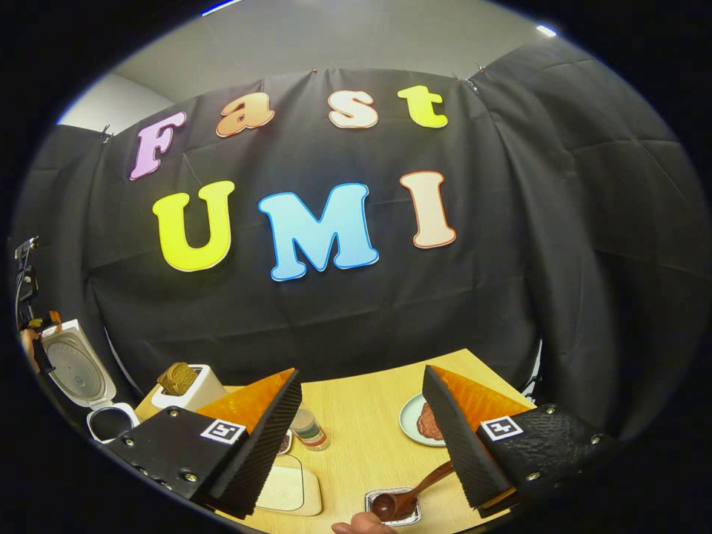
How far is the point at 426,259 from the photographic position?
2.587 ft

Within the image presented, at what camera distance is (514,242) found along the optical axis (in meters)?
0.83

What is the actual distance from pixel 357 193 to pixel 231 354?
2.549 ft

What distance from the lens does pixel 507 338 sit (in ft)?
2.75

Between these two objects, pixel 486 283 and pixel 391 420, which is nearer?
pixel 391 420

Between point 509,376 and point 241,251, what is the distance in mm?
1287

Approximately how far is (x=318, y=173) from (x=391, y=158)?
271 millimetres

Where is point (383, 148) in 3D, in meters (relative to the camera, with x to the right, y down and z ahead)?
(0.096, -0.490, 0.766)

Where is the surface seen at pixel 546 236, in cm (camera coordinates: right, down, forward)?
(75.2, -14.5, 71.1)

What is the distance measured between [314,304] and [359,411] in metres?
0.40

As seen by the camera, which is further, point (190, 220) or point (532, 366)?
point (532, 366)

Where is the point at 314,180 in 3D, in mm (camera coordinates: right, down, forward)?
(-141, -328, 741)

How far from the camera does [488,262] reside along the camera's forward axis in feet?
2.68

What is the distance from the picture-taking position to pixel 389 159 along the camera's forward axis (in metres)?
0.77

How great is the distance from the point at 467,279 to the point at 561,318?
43.6cm

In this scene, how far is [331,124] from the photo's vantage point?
0.74m

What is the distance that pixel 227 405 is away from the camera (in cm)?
8.2

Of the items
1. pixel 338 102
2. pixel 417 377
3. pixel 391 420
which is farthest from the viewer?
pixel 338 102

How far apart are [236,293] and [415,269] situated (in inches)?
23.92

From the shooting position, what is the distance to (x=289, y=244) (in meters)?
0.73

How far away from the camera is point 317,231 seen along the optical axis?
29.30 inches

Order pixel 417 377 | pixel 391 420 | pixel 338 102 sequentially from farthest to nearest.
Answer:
1. pixel 338 102
2. pixel 417 377
3. pixel 391 420

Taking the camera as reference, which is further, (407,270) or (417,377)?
(407,270)
